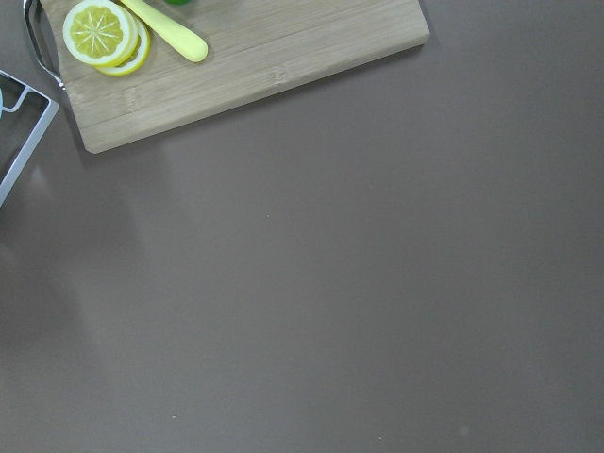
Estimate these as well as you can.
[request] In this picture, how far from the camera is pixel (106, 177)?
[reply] 16.0 inches
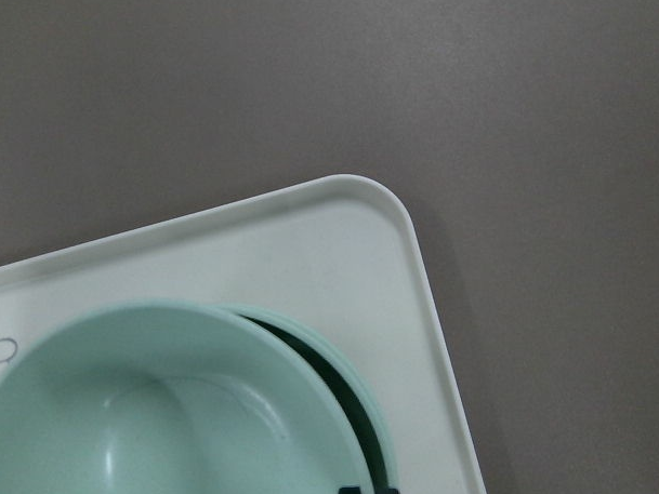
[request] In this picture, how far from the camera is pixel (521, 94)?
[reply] 9.9 inches
